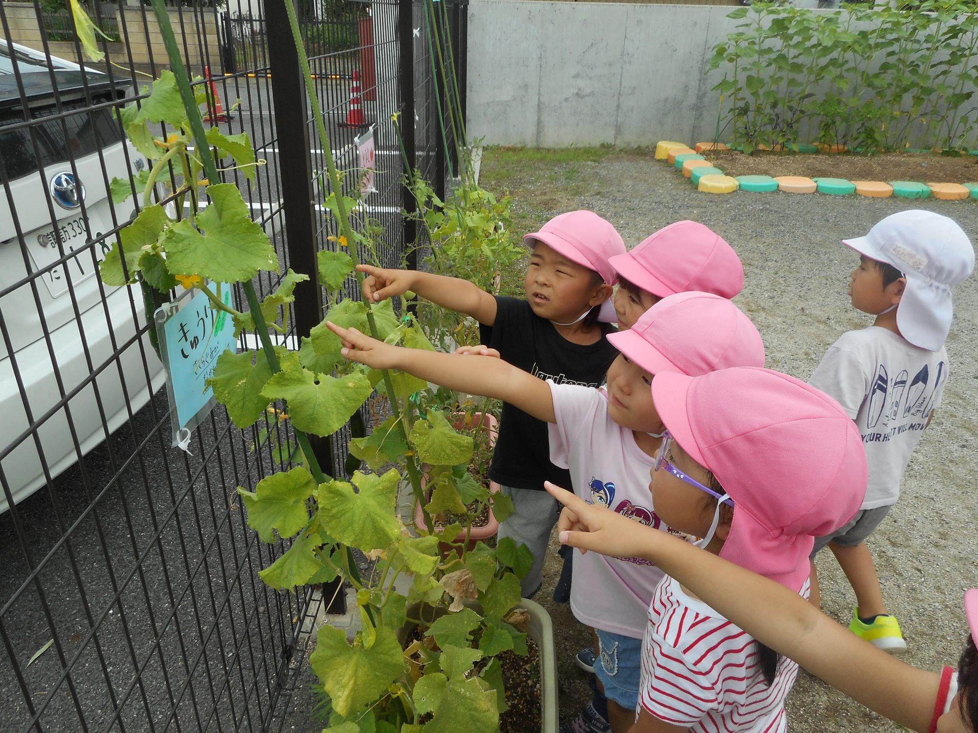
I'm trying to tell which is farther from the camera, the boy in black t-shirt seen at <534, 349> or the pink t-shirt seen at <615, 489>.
boy in black t-shirt
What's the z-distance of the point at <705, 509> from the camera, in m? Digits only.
1.3
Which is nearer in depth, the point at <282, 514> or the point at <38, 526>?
point at <282, 514>
